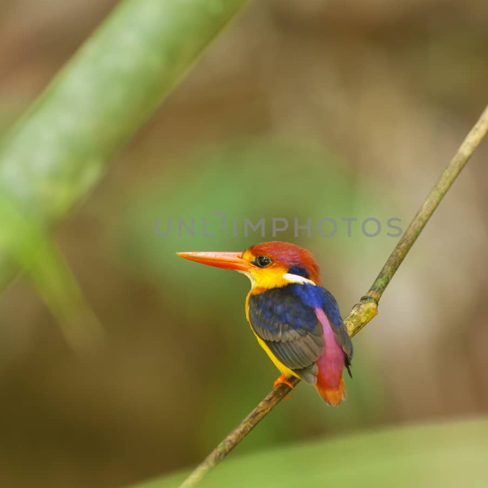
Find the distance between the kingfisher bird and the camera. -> 53.9 cm.
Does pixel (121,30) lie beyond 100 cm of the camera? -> No.
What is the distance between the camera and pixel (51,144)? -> 48.1 cm.
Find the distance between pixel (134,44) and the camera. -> 48.6 cm.
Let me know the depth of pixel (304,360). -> 51.9 cm.
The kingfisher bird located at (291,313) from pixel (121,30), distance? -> 15.4 cm.
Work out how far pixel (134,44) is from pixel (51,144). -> 5.5 cm.
